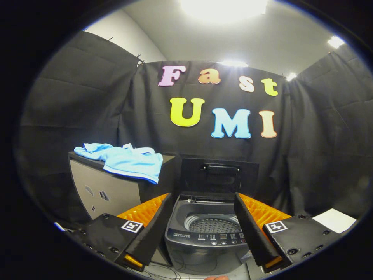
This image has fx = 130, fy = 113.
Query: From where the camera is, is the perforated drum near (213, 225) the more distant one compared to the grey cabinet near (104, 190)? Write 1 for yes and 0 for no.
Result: 1
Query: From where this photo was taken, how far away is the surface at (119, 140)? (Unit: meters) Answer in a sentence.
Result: From the viewpoint of this photo, the surface at (119, 140) is 1.058 m away.
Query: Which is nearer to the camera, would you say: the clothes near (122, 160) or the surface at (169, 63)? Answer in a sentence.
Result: The nearer to the camera, of the clothes near (122, 160) and the surface at (169, 63), is the clothes near (122, 160).
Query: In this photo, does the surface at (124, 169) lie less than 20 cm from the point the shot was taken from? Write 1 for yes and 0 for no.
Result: 0
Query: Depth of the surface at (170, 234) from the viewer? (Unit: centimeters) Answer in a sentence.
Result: The camera sees the surface at (170, 234) at a depth of 32.3 cm.
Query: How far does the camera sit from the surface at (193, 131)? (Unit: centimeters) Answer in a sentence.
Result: The estimated depth of the surface at (193, 131) from the camera is 110.1 cm.
